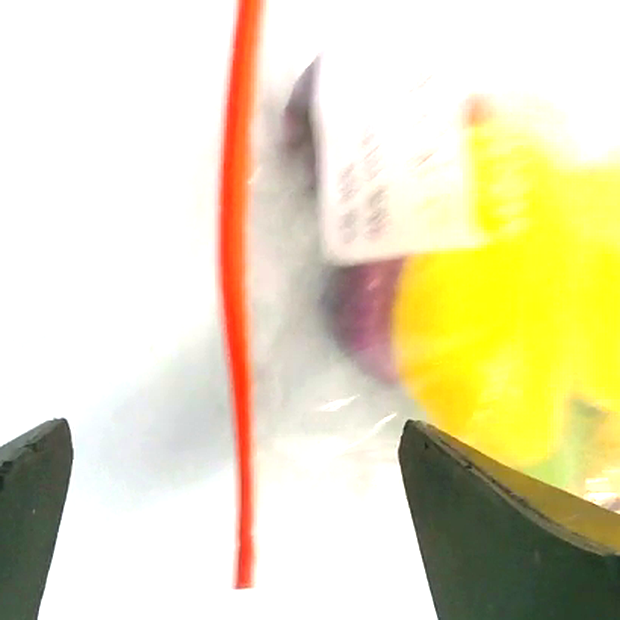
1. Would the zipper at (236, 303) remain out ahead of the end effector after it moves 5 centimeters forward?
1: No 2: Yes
2
